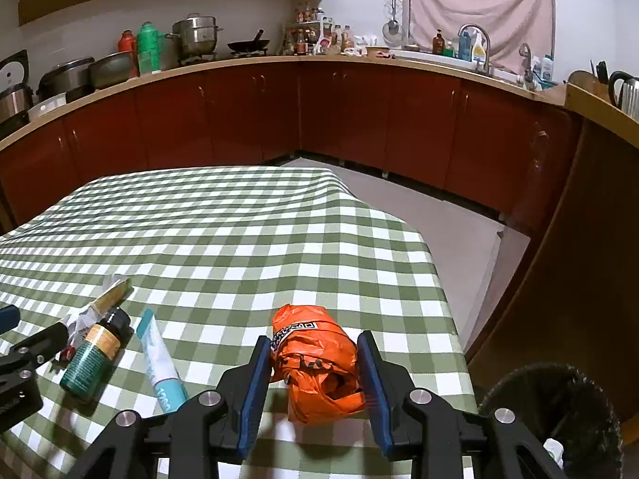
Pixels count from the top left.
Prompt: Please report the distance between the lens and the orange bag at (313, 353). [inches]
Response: 4.1 inches or so.

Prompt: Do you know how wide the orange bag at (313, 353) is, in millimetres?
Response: Probably around 32 millimetres.

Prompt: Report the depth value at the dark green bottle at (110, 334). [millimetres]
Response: Its depth is about 149 millimetres.

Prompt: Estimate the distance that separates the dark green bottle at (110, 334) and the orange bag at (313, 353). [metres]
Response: Roughly 0.139 metres.

